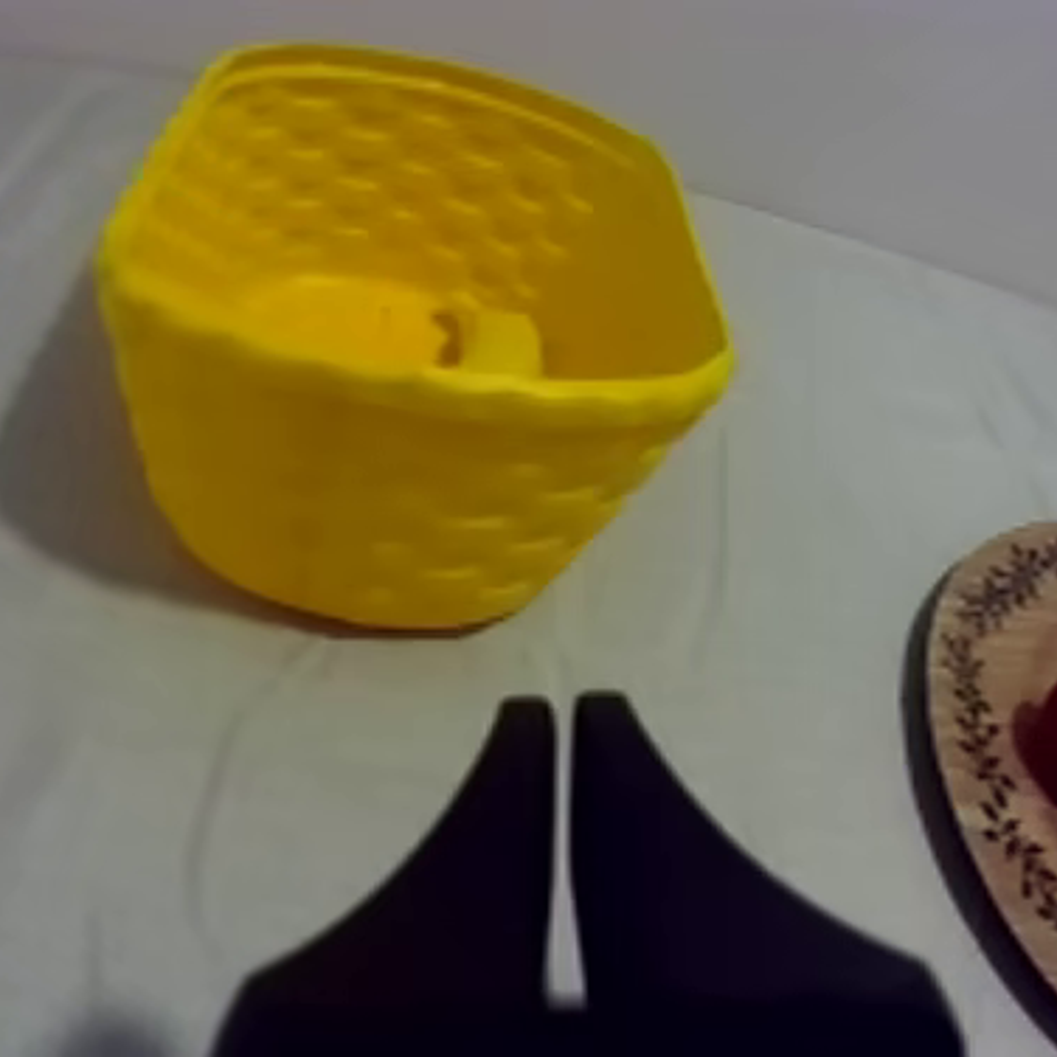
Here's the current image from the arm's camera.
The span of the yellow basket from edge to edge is 18 cm.
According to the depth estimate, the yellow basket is 30 cm from the camera.
